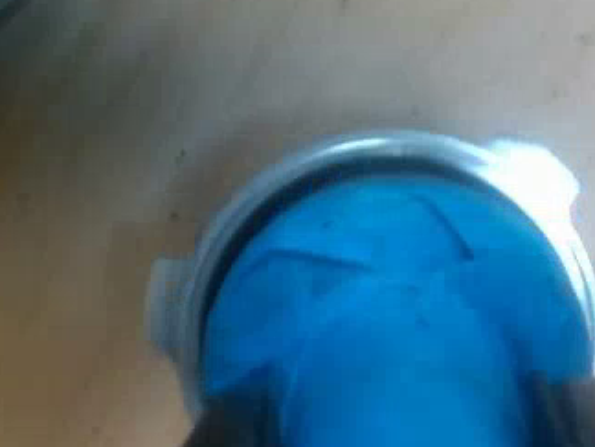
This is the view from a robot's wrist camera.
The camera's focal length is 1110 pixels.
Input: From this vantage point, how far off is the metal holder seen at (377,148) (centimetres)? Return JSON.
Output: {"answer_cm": 15.4}
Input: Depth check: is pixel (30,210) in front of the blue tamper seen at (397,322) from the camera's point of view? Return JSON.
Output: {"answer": false}
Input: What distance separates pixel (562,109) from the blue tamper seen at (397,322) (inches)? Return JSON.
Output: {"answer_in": 3.4}
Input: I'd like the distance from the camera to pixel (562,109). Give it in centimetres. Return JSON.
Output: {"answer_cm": 18.8}
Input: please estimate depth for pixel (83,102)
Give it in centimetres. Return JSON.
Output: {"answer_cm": 18.1}
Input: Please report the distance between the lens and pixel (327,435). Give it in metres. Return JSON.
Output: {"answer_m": 0.097}
